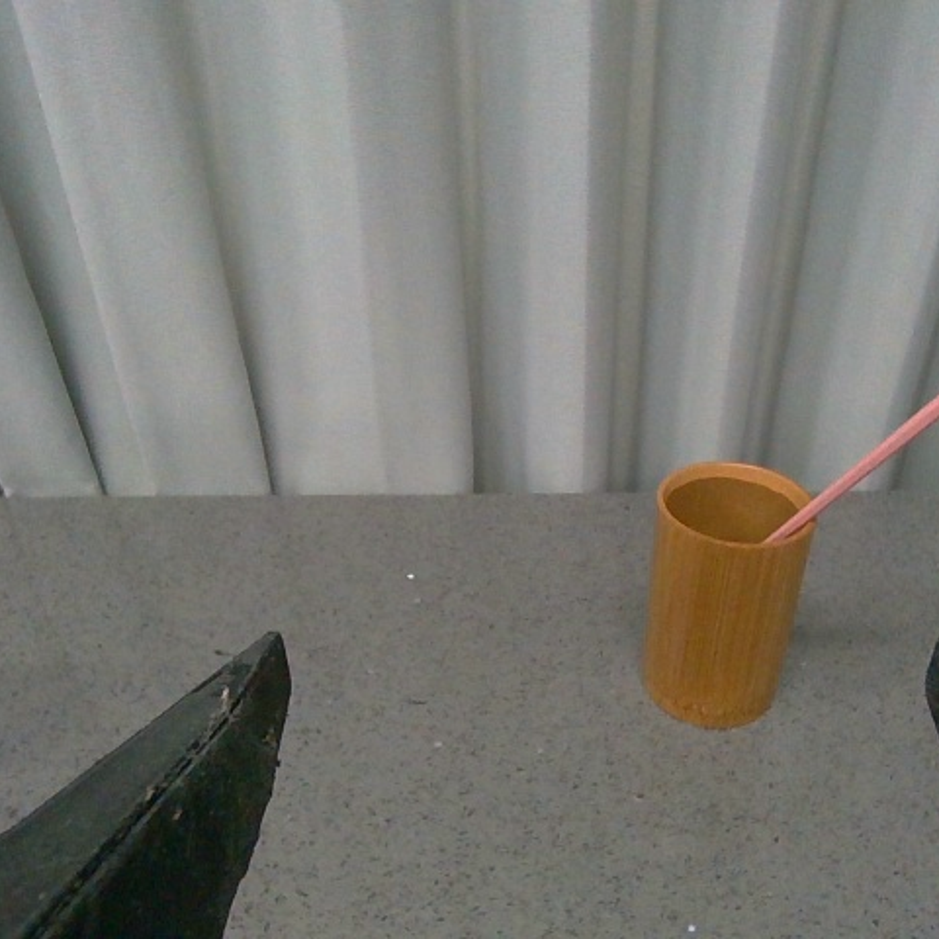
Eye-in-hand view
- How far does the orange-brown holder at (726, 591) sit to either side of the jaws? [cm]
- 9.0cm right to line up with the orange-brown holder at (726, 591).
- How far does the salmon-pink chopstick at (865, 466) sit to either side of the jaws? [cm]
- 14.5cm right to line up with the salmon-pink chopstick at (865, 466).
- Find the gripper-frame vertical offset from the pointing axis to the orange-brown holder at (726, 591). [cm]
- In the tool frame, the vertical correction needed to align with the orange-brown holder at (726, 591) is 17.3cm down.
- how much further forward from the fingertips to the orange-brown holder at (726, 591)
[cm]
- Around 23.2cm forward.
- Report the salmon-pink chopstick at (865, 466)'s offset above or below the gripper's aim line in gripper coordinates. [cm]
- The up/down move of the end effector in its own frame that lines it up with the salmon-pink chopstick at (865, 466) is 10.3cm down.
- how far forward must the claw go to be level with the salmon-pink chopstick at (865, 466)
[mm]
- It's 235mm.
